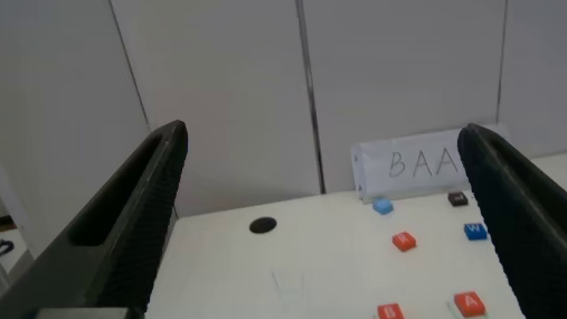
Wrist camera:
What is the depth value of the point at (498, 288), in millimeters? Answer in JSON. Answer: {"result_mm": 536}
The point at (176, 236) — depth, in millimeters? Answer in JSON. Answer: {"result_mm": 786}
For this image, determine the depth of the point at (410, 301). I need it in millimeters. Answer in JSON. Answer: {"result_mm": 541}
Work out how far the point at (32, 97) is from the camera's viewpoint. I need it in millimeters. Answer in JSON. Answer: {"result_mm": 651}
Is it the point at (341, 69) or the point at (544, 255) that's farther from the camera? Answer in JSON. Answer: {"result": "point at (341, 69)"}
